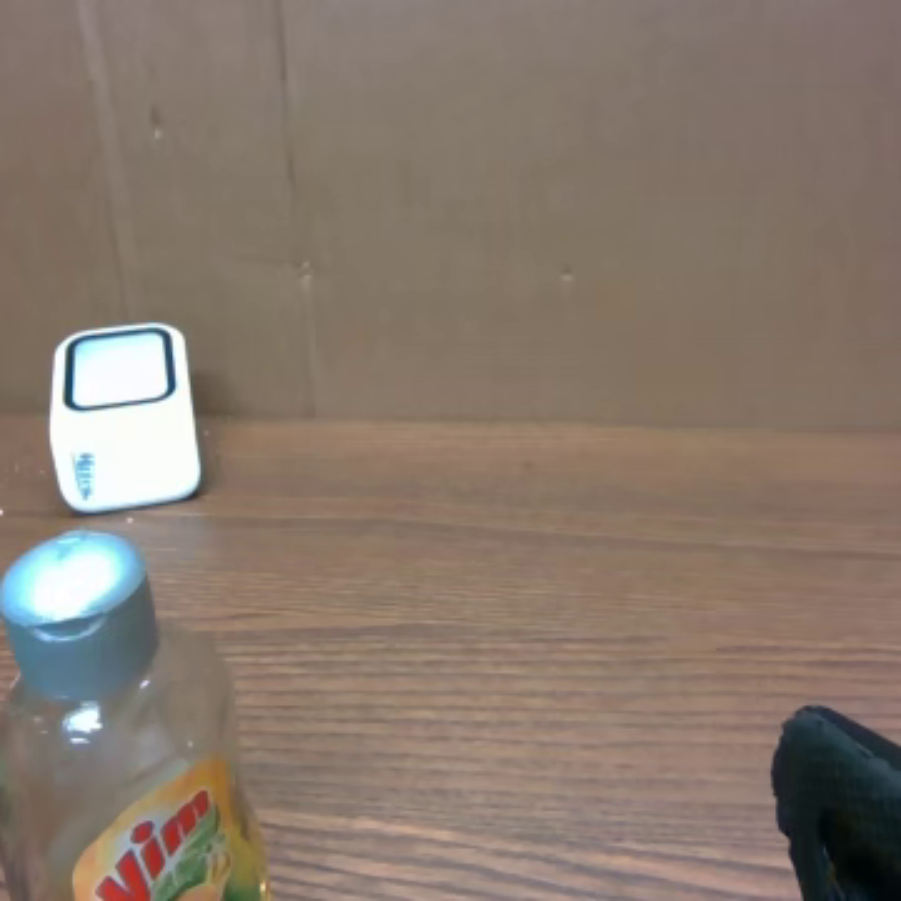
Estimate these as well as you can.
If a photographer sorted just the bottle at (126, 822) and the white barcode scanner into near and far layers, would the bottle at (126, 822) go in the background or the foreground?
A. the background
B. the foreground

B

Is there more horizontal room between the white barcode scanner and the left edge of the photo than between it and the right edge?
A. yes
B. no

B

